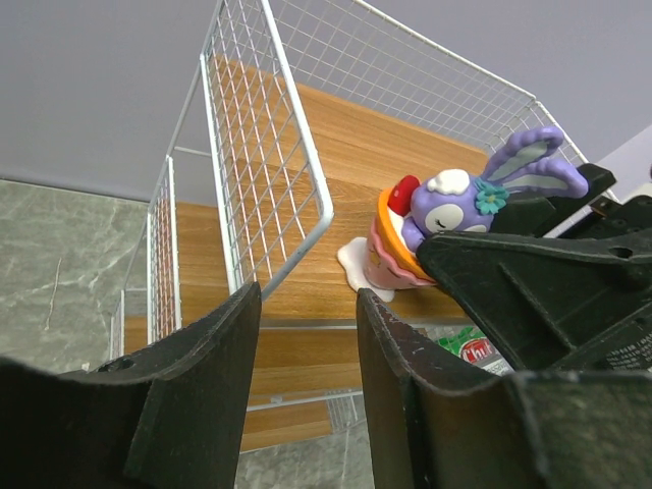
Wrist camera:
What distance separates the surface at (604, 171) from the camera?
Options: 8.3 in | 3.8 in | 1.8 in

8.3 in

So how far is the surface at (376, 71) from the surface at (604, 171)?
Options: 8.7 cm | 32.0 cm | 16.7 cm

32.0 cm

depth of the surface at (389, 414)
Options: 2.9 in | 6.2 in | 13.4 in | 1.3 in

2.9 in

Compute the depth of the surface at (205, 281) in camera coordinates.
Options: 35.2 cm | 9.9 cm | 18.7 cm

35.2 cm

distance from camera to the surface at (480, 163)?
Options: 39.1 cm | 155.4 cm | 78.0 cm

39.1 cm

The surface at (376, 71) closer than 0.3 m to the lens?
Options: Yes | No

No

